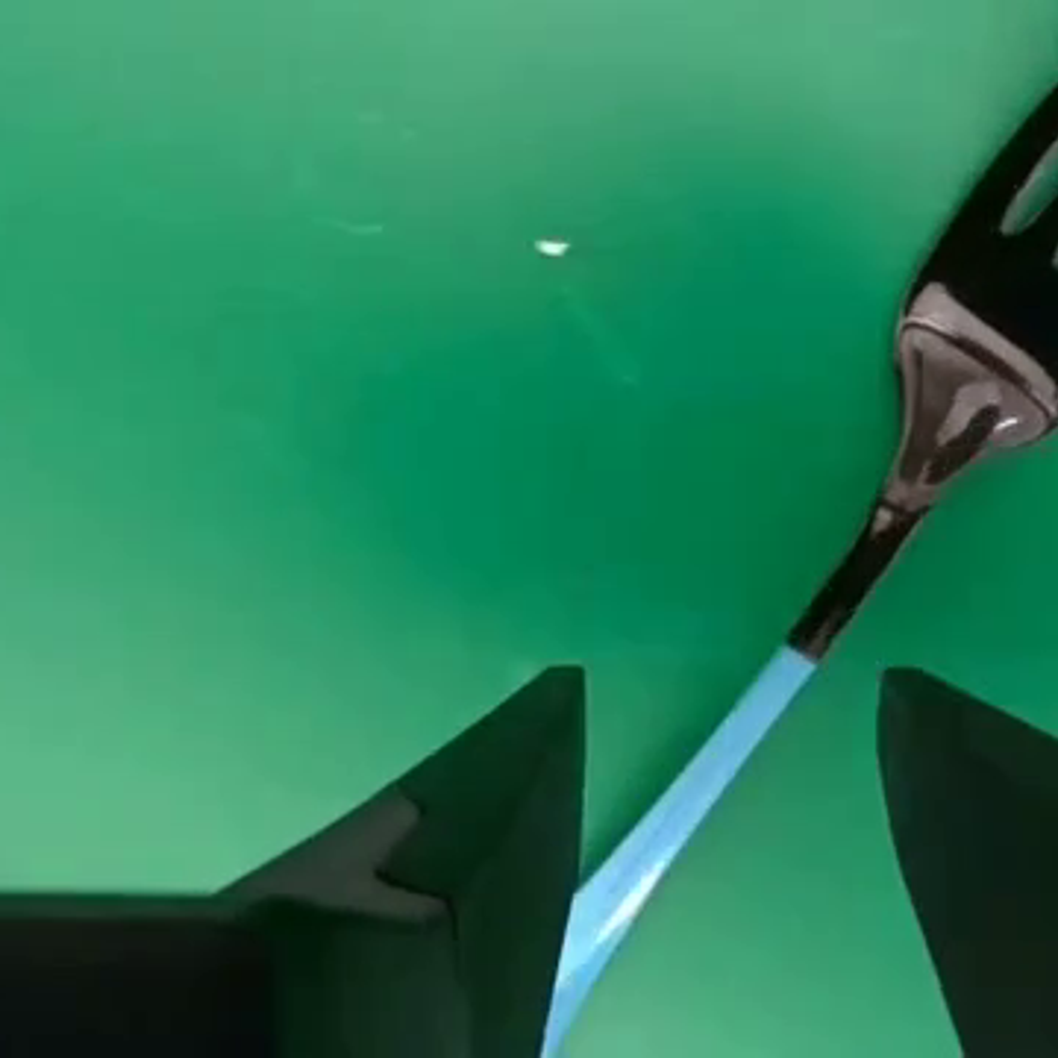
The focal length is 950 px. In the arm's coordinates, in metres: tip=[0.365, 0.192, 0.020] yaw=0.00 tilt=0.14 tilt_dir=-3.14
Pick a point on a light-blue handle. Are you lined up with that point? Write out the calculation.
Light-blue handle: at (686, 809)
Spot straight below the gripper: (745, 623)
Gap right in the picture ≈ -0.007 m
Gap up in the picture ≈ -0.027 m
Picture right, in the arm's axes = (cos(yaw), sin(yaw)) = (cos(0.00), sin(0.00)) = (1.000, 0.000)
Picture up, in the arm's axes = (-sin(yaw), cos(yaw)) = (0.000, 1.000)
Move = gap right × picture right + gap up × picture up = -0.007 × (1.000, 0.000) + (-0.027) × (0.000, 1.000) = (-0.007, -0.027) m
Goal = tip + move = (0.365, 0.192) + (-0.007, -0.027) = (0.358, 0.165) m
Length of the move = √((-0.007)² + (-0.027)²) = 0.028 m
Lined up (within 0.02 m)? 0.028 ≥ 0.02, so no
